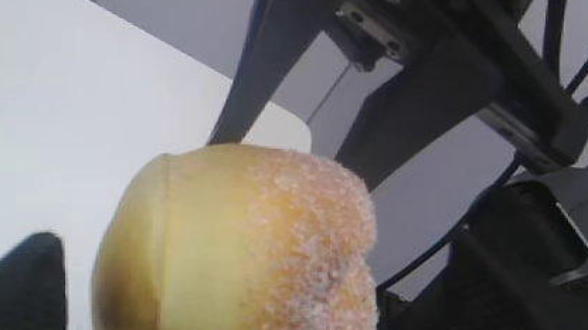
[request] Hey, is the bread within 1.3 in of your fingertips right now?
[reply] Yes.
